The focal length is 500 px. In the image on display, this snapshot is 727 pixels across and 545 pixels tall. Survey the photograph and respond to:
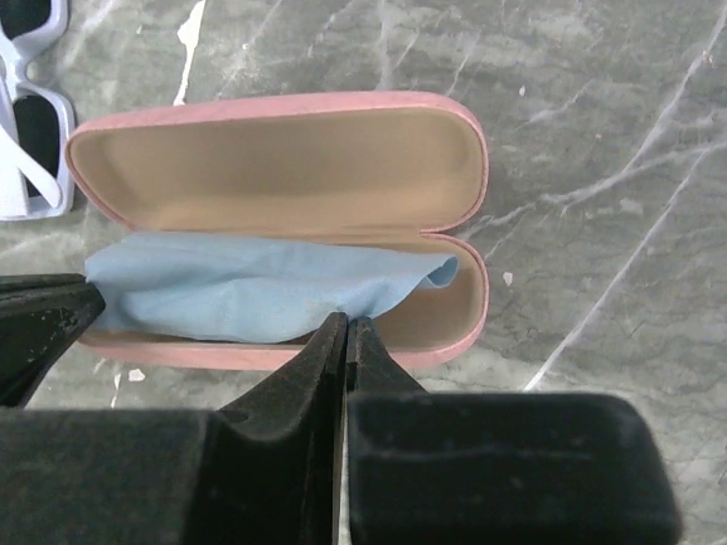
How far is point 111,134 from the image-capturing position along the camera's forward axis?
18.0 centimetres

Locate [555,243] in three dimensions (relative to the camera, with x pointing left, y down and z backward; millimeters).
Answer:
(-77, -12, -197)

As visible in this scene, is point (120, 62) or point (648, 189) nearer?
point (648, 189)

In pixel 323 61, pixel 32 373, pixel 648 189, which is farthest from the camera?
pixel 323 61

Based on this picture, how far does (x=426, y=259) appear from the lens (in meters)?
0.161

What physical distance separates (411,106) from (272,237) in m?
0.083

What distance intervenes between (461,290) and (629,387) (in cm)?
7.8

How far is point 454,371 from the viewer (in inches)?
8.17

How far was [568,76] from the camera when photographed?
192 mm

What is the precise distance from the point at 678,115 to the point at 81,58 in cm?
26.4

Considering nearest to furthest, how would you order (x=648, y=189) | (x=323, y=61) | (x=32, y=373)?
(x=32, y=373) < (x=648, y=189) < (x=323, y=61)

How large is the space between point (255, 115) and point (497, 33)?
105 mm

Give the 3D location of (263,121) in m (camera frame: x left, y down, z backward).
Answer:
(0.033, -0.051, -0.166)

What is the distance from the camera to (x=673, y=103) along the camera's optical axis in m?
0.185

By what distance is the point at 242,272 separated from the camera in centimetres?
17.4

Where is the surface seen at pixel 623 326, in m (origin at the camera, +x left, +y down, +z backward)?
(-0.102, 0.021, -0.193)

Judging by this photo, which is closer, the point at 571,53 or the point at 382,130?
the point at 382,130

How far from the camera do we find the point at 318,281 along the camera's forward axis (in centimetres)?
16.1

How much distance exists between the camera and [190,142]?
0.179m

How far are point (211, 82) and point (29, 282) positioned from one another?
0.379 feet

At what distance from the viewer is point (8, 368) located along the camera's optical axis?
0.155 metres

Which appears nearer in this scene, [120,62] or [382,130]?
[382,130]

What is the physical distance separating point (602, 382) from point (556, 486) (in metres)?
0.185
